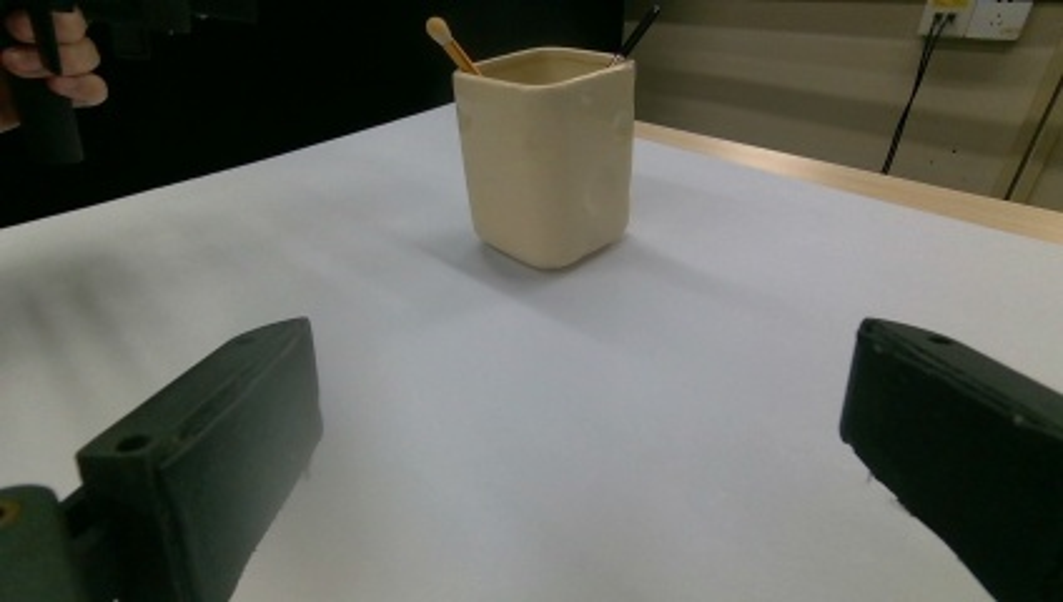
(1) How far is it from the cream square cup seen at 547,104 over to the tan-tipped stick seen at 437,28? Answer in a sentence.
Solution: The estimated distance from the tan-tipped stick seen at 437,28 to the cream square cup seen at 547,104 is 7.8 cm.
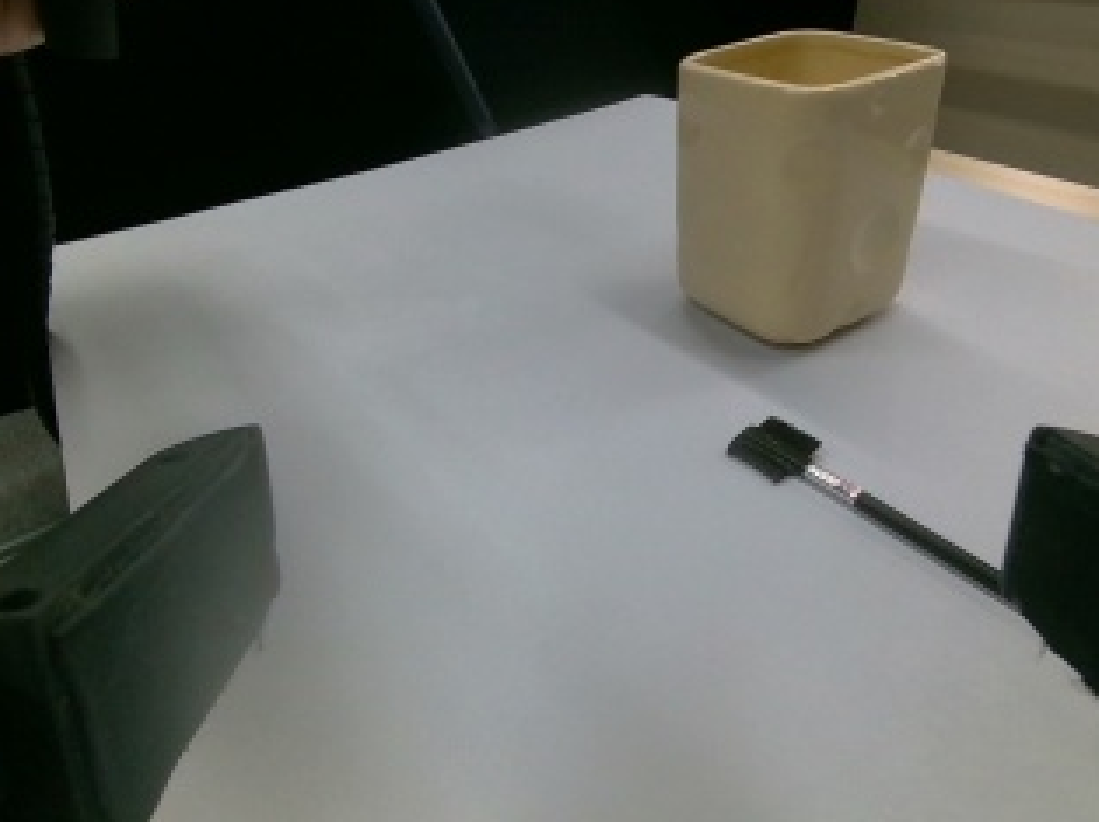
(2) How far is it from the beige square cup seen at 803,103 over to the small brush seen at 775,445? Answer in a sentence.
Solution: The estimated distance from the small brush seen at 775,445 to the beige square cup seen at 803,103 is 12.0 cm.
